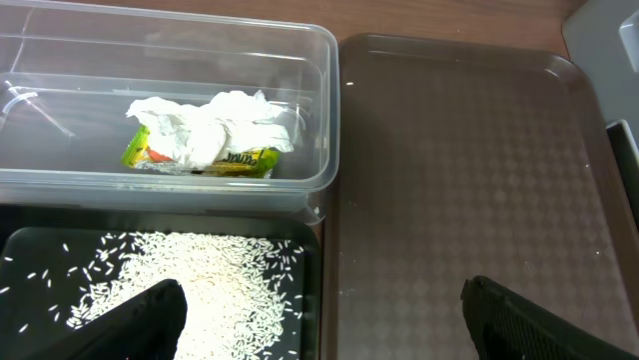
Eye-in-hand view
distance, fingertips to the black tray at (32, 225): 29.8 centimeters
